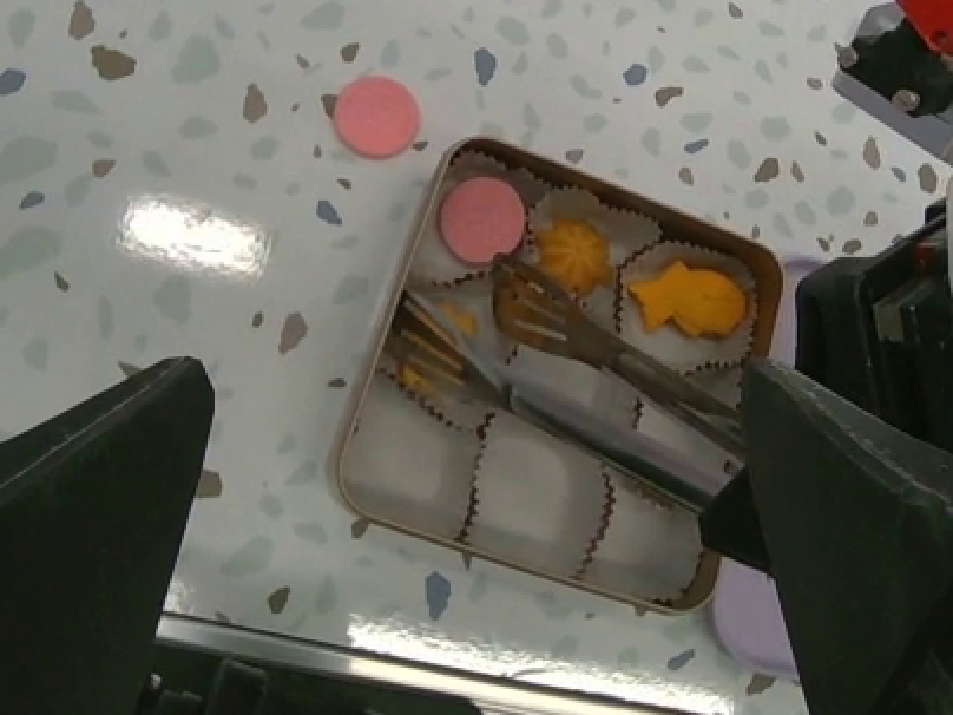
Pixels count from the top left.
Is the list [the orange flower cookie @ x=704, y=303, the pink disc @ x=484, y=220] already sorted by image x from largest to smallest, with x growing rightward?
yes
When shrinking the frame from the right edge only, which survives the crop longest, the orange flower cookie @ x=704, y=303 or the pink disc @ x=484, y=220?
the pink disc
